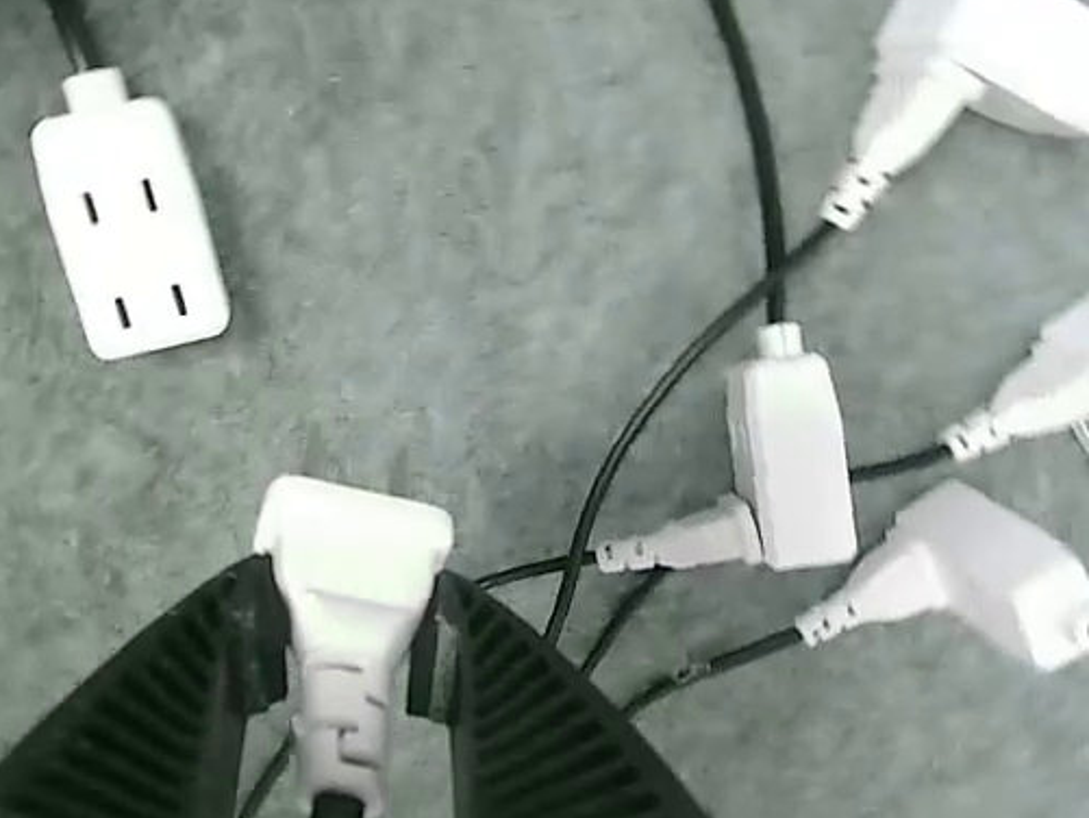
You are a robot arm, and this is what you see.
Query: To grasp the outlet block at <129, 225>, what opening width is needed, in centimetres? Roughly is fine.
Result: About 3 cm.
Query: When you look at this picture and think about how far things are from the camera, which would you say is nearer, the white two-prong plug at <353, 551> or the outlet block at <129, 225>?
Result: The white two-prong plug.
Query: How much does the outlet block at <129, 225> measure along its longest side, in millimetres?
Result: About 56 mm.
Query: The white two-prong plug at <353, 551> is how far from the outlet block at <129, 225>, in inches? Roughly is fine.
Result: About 4 in.
